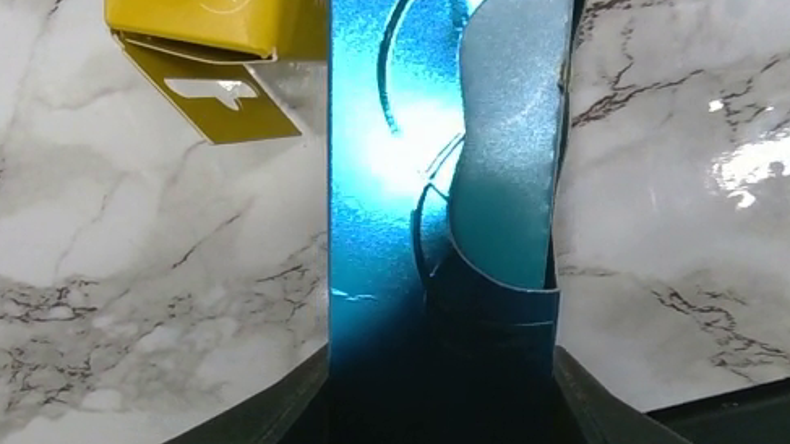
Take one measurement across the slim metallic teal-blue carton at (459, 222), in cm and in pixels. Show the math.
Physical span ≈ 4.0 cm
Endpoints: (329, 221), (548, 224)
Span in pixels = √((548 − 329)² + (224 − 221)²) = 219 px
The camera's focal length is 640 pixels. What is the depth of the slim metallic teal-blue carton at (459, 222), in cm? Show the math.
Distance from the camera = focal length × physical span / span in pixels = 640 × 4.0 / 219 = 11.7 cm
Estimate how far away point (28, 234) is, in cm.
17.2
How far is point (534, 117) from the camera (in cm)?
11.2
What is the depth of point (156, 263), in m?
0.171
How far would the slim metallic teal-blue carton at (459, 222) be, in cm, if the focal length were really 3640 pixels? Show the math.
Distance from the camera = focal length × physical span / span in pixels = 3640 × 4.0 / 219 = 66.5 cm
